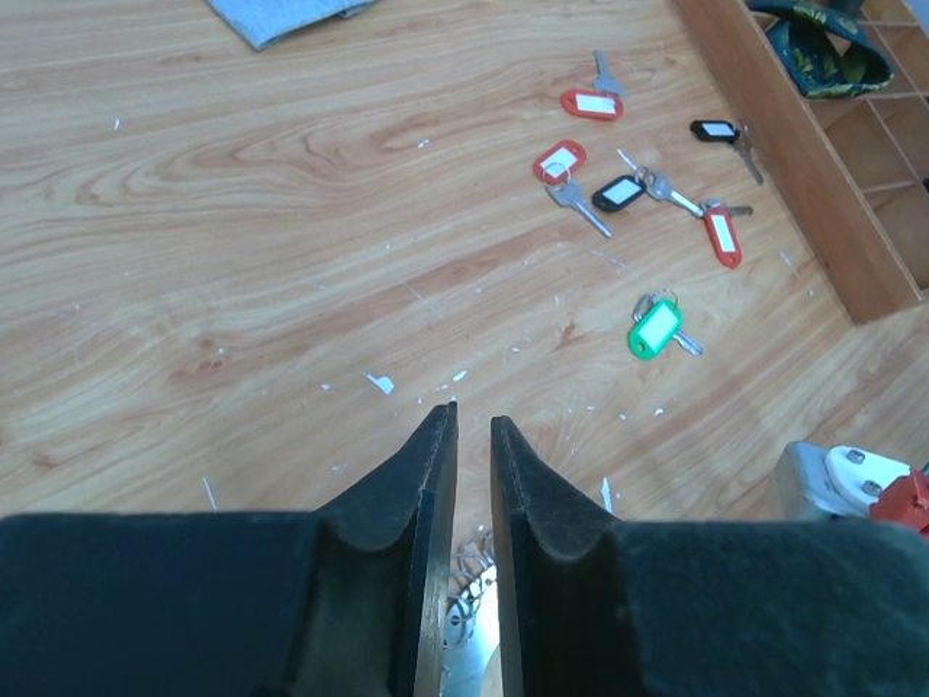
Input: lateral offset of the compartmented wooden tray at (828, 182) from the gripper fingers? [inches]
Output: right 10.3 inches
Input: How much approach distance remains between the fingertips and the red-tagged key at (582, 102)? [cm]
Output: 32.3 centimetres
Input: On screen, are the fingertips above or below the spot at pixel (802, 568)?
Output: above
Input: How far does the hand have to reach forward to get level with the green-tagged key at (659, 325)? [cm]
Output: 16.2 centimetres
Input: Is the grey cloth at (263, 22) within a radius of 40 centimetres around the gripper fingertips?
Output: yes
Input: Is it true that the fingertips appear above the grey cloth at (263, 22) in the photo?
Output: no
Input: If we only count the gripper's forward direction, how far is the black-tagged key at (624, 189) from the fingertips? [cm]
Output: 25.8 centimetres
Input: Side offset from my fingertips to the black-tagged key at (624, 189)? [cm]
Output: right 9.9 centimetres
